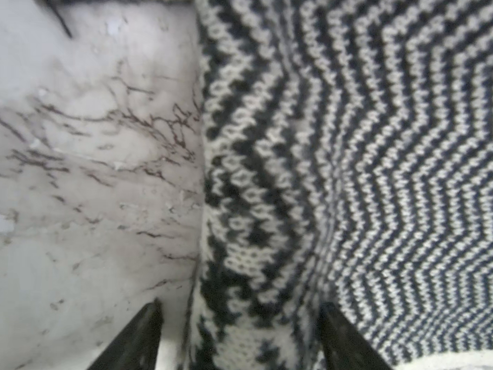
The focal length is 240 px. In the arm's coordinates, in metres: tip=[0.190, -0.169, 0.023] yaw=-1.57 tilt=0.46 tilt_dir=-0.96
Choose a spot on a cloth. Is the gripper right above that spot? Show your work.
Cloth: pixel (384, 79)
Where the gripper would land: (235, 312)
Error right in the picture ≈ 0.048 m
Error up in the picture ≈ 0.083 m
Picture right, in the arm's axes = (cos(yaw), sin(yaw)) = (cos(-1.57), sin(-1.57)) = (0.001, -1.000)
Picture up, in the arm's axes = (-sin(yaw), cos(yaw)) = (1.000, 0.001)
Move = error right × picture right + error up × picture up = 0.048 × (0.001, -1.000) + 0.083 × (1.000, 0.001) = (0.083, -0.048) m
Goal = tip + move = (0.190, -0.169) + (0.083, -0.048) = (0.273, -0.217) m
Length of the move = √(0.083² + (-0.048)²) = 0.096 m
Lined up (within 0.02 m)? 0.096 ≥ 0.02, so no
